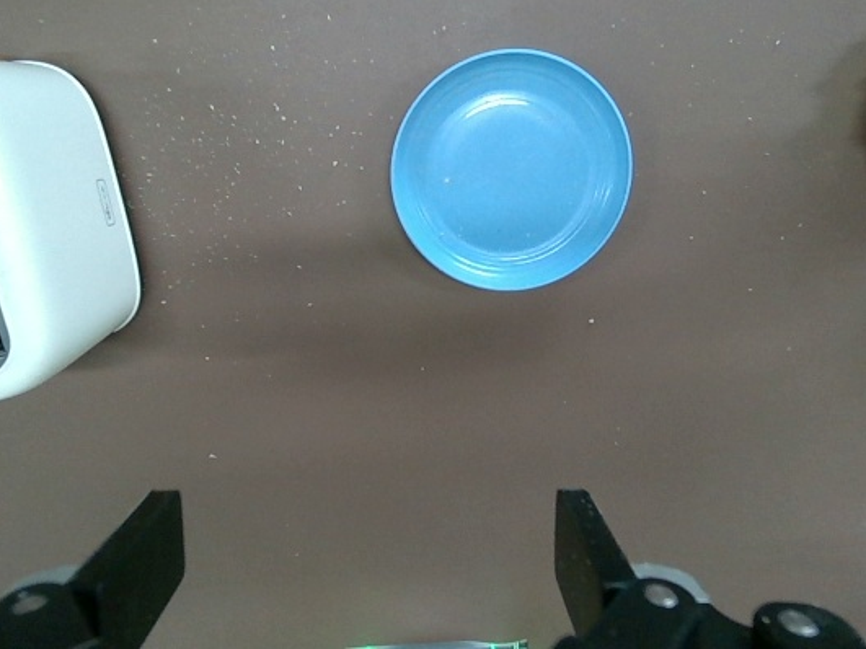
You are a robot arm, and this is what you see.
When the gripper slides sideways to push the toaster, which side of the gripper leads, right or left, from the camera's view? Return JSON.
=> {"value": "left"}
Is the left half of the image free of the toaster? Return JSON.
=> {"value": "no"}
